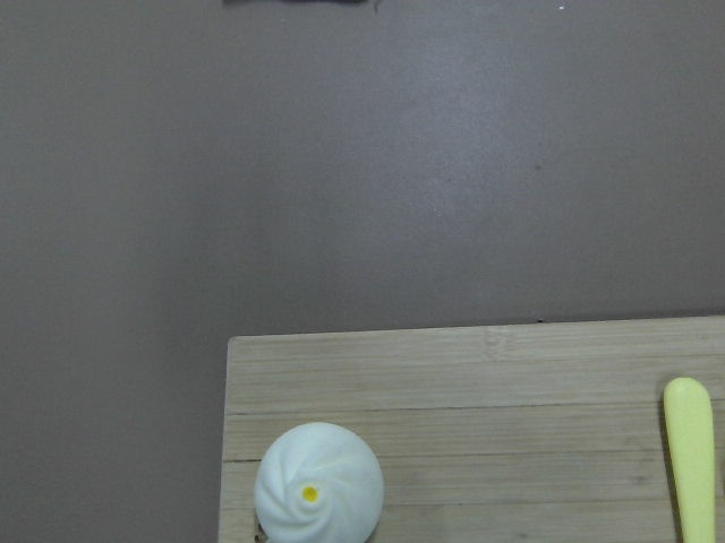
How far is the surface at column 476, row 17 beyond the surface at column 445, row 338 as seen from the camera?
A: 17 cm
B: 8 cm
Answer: B
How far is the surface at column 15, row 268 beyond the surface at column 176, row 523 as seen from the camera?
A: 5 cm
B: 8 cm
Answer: A
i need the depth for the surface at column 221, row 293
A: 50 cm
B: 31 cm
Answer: B
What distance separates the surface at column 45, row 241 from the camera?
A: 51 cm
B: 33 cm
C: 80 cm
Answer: B
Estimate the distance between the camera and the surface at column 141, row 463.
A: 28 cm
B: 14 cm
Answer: A
